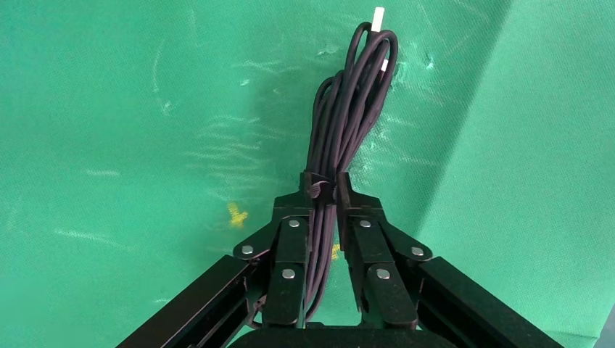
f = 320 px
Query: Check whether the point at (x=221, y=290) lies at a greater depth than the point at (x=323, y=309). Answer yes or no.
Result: no
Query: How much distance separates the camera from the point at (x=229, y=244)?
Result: 192 mm
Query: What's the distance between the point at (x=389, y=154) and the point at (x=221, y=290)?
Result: 131 mm
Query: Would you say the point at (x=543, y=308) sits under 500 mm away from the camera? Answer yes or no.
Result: yes
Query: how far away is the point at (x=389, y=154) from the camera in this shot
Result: 188 mm
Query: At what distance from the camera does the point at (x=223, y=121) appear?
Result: 183 mm
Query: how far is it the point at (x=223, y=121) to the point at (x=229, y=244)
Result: 74 mm
